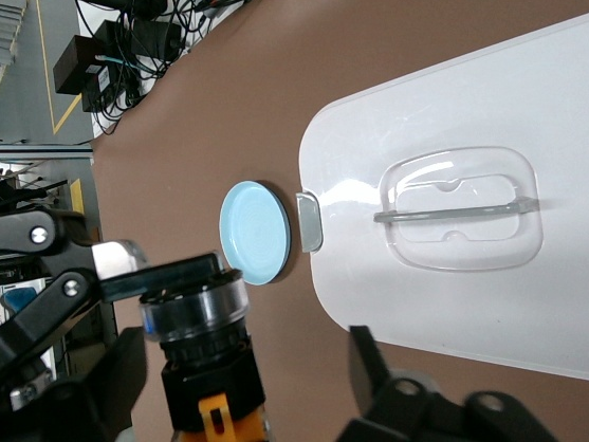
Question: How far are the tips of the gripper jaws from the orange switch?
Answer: Approximately 4.9 centimeters

